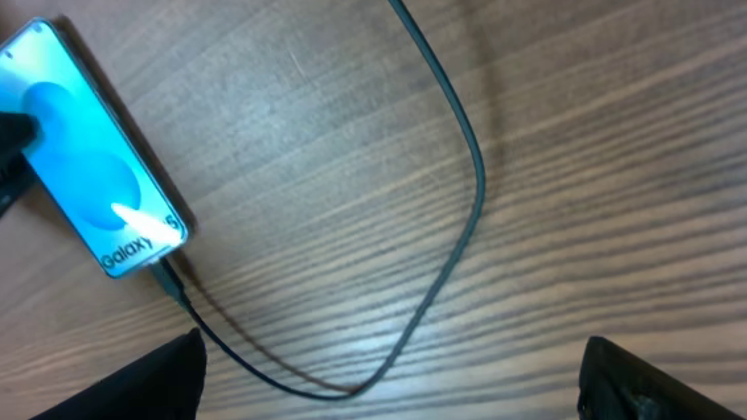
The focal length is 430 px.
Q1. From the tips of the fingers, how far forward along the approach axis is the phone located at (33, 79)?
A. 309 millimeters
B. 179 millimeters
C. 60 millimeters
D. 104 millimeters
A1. B.

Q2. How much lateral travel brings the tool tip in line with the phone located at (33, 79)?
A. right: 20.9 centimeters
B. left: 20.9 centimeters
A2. B.

